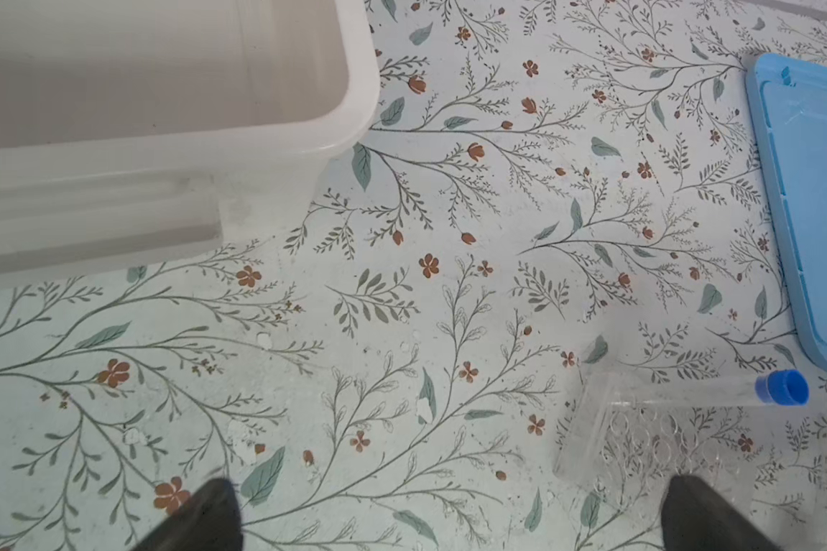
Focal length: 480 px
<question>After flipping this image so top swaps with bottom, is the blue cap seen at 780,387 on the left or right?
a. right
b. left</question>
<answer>a.</answer>
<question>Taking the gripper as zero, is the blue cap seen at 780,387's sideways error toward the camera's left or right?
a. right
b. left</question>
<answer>a.</answer>
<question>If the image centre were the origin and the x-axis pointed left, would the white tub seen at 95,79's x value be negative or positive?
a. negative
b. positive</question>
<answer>b.</answer>
